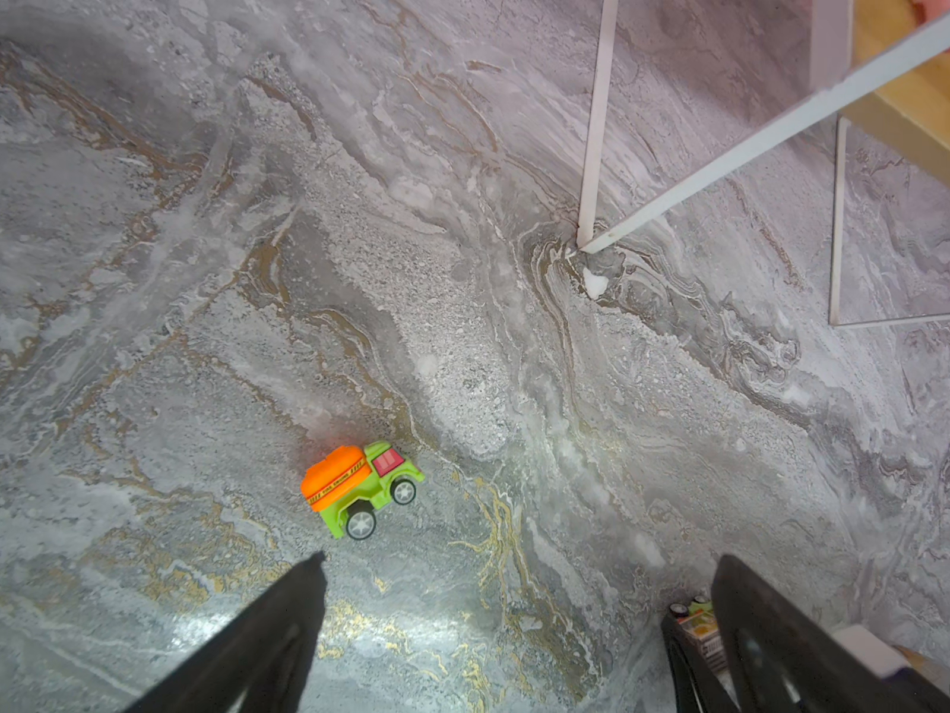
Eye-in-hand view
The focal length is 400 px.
If the gripper ignored the item closer to the image's bottom edge, which of the white leg at (798, 120) or the orange-green truck at (354, 481) would it pick?
The white leg.
If the orange-green truck at (354, 481) were mistakenly moved to exactly where the white leg at (798, 120) is, would it shift to the right or left?
Right.
If a finger tracing straight across the picture must touch the orange-green truck at (354, 481) before the white leg at (798, 120), does it start from the right or left?
Left.
